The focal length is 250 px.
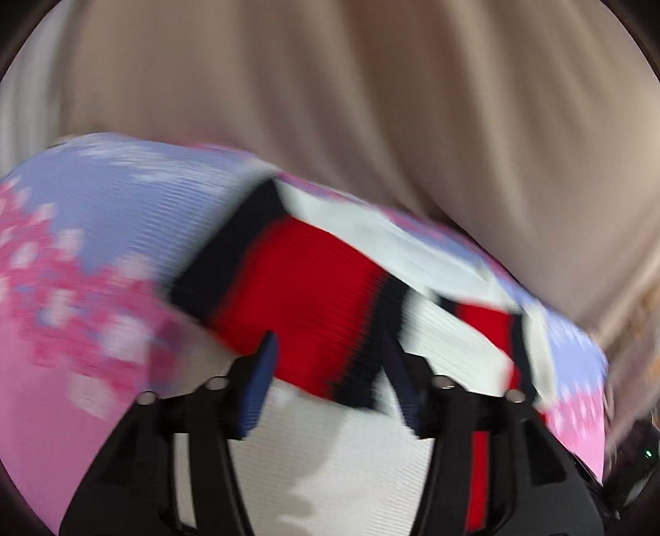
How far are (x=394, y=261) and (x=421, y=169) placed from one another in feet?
0.465

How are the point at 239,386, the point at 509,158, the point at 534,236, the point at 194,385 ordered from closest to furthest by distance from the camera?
1. the point at 239,386
2. the point at 194,385
3. the point at 509,158
4. the point at 534,236

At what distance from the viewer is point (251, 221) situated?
22.7cm

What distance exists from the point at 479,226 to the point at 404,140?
0.556 ft

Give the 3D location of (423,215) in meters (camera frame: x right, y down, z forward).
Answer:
(0.149, -0.086, 0.377)

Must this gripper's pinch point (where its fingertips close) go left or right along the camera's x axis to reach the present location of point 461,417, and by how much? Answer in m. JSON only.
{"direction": "right", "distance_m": 0.039}

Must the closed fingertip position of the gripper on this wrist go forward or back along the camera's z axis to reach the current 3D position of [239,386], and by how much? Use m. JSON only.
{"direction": "back", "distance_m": 0.058}

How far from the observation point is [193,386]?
0.450ft

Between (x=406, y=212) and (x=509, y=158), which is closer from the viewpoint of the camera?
(x=509, y=158)

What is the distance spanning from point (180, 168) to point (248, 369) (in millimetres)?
258

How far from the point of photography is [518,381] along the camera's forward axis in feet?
0.796

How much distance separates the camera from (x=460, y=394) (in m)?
0.068

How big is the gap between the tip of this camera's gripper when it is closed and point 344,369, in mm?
63

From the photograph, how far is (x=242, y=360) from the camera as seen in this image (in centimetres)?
8.9

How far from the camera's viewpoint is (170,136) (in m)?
0.307

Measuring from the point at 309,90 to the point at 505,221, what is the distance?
0.988 ft

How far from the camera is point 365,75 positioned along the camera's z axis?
0.220 metres

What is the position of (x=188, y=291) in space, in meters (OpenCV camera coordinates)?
(-0.105, 0.017, 0.170)

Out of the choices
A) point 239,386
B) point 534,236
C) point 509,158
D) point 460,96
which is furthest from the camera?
point 534,236

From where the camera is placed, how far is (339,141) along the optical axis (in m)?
0.295

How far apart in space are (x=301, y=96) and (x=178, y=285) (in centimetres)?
24.8

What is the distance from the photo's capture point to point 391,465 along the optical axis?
14.8 cm

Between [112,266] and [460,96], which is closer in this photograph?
[112,266]

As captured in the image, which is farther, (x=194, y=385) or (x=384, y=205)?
(x=384, y=205)

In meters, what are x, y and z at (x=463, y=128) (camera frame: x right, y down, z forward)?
(0.144, -0.152, 0.213)

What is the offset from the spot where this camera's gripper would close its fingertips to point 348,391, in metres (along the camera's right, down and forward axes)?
(0.015, 0.056, 0.043)

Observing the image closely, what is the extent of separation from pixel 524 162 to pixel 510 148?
0.029m
